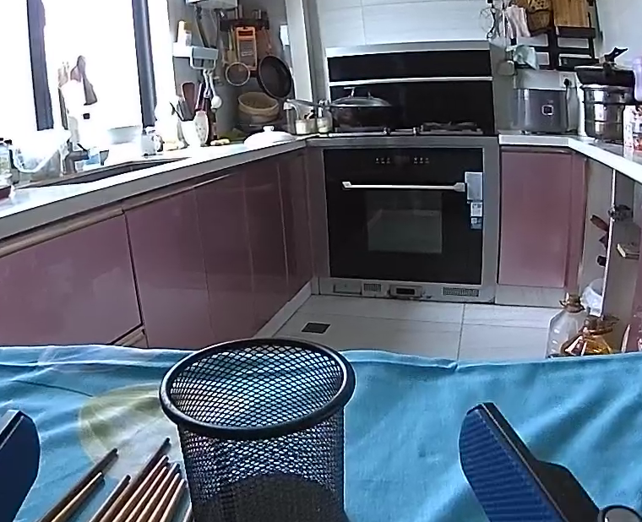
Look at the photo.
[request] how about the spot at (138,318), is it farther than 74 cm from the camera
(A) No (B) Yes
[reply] B
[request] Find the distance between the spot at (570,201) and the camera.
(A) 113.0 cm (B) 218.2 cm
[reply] B
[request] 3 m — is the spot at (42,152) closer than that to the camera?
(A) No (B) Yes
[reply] B
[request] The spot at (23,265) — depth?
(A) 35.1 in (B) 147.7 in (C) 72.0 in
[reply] A
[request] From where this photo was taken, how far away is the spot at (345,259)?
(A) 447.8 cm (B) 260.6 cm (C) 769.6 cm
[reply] B
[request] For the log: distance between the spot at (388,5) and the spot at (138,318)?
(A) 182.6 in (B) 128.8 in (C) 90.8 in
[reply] C
